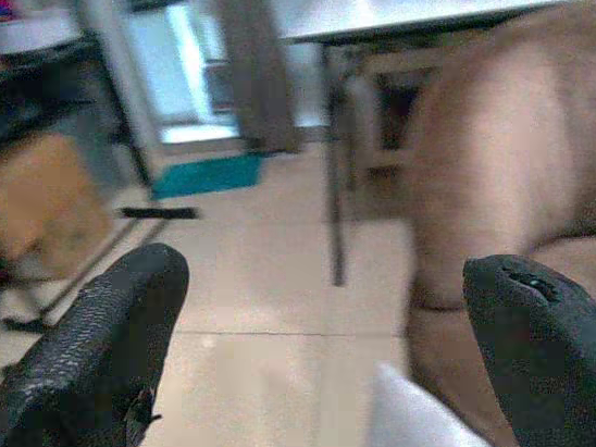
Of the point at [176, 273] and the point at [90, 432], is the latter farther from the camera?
no

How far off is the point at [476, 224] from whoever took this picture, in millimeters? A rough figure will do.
594

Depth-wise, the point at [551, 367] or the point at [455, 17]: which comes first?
point at [551, 367]

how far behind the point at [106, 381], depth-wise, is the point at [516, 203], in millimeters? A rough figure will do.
594

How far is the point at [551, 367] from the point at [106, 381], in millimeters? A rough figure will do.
69

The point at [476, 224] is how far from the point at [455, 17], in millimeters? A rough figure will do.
500

